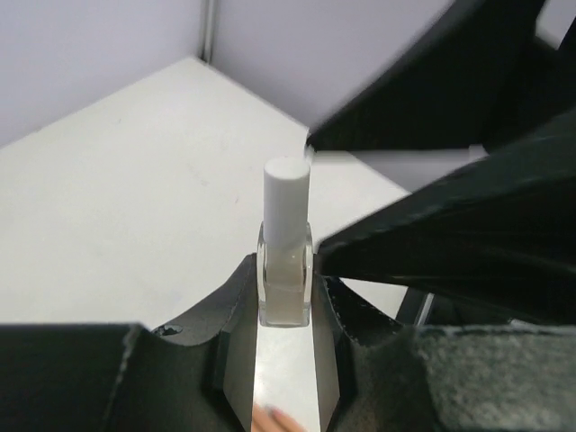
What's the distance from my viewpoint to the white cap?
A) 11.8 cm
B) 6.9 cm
A
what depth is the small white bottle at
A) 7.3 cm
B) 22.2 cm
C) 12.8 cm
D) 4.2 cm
C
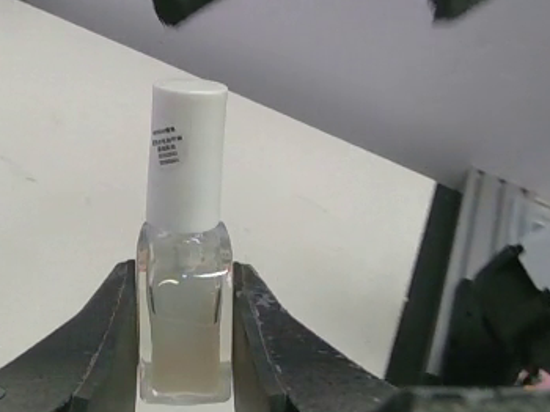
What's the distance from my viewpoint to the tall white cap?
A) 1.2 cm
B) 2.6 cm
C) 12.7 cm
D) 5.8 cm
C
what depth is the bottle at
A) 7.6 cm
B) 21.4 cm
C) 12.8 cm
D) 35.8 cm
C
